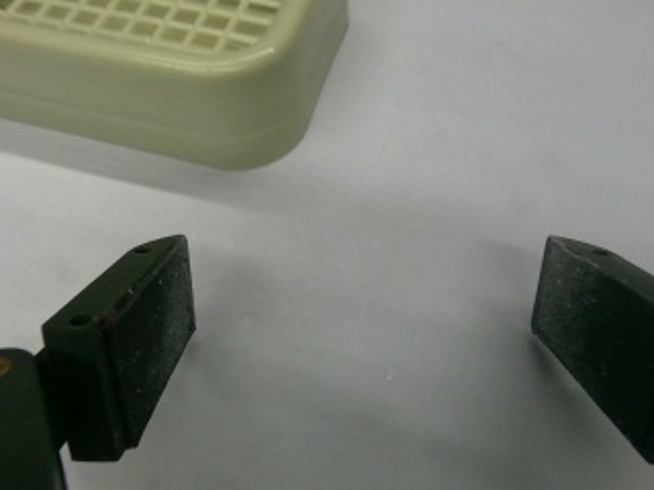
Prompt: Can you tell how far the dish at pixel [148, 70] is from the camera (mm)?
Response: About 103mm

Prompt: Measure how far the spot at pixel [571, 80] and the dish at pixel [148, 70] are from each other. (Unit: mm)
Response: About 127mm

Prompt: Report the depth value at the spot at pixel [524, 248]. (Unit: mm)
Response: About 114mm

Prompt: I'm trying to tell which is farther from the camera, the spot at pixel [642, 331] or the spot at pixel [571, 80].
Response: The spot at pixel [571, 80]

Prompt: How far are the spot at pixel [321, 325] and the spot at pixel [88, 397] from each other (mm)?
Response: About 53mm

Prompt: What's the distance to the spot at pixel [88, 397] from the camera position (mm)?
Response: About 63mm

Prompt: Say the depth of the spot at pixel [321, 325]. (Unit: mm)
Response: About 105mm

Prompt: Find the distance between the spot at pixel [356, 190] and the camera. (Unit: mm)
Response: About 123mm

